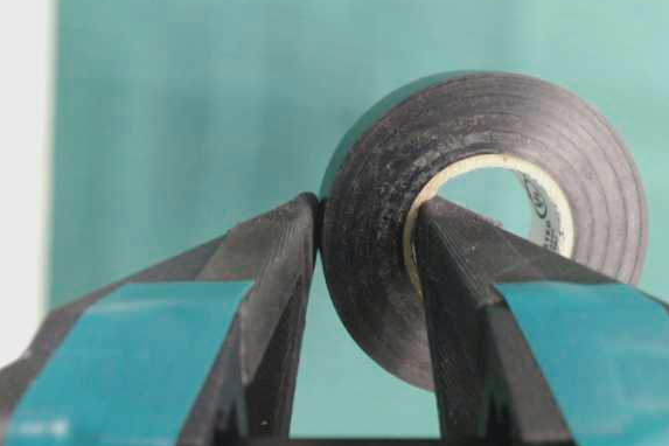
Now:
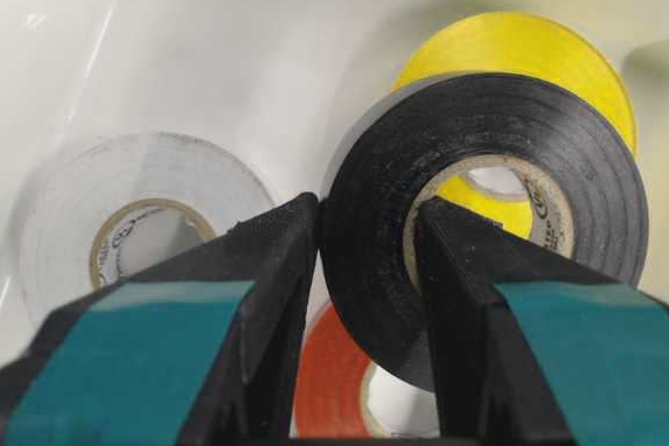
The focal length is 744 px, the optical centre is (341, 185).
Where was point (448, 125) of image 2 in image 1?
moved
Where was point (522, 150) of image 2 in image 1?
moved
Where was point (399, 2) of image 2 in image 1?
out of view
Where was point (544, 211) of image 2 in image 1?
moved
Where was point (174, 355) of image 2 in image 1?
on the gripper
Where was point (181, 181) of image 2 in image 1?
out of view
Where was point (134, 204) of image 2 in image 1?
out of view
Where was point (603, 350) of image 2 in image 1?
on the gripper
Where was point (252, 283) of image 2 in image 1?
on the gripper
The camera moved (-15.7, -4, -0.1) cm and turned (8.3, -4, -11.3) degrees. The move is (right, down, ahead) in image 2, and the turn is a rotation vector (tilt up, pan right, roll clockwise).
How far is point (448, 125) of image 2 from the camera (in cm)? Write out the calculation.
In image 1: it moved, so can't triangulate
Depth ≈ 14.3 cm
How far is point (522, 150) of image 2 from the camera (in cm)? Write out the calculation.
In image 1: it moved, so can't triangulate
Depth ≈ 14.3 cm
